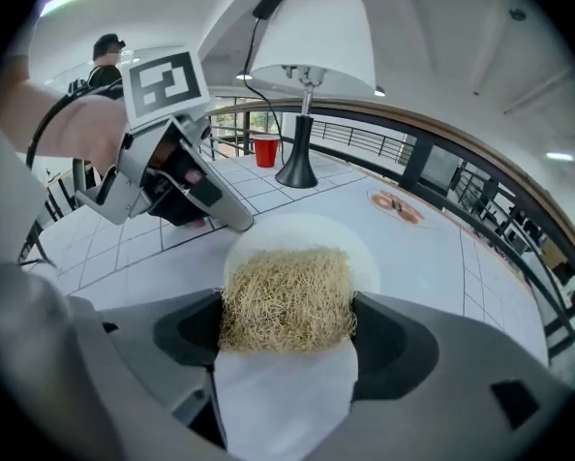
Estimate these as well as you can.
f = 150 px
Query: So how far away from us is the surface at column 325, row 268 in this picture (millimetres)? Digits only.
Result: 81
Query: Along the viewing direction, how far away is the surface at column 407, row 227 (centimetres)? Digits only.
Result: 22.0
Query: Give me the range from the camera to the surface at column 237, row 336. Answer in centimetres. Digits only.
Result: 6.5
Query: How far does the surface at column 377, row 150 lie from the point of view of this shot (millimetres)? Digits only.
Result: 4399
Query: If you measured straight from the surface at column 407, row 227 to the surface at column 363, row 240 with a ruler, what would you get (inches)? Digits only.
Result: 4.7
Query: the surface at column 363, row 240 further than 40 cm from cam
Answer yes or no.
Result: no
